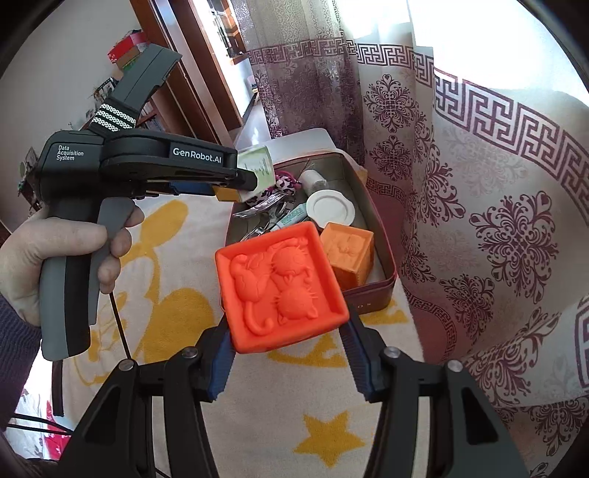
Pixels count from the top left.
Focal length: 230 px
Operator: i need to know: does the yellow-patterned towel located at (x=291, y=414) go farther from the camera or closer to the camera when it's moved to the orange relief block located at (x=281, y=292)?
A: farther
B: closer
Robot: B
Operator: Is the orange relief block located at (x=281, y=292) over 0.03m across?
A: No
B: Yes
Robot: B
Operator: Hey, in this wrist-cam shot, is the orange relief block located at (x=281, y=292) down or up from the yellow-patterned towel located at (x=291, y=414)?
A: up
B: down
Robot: A
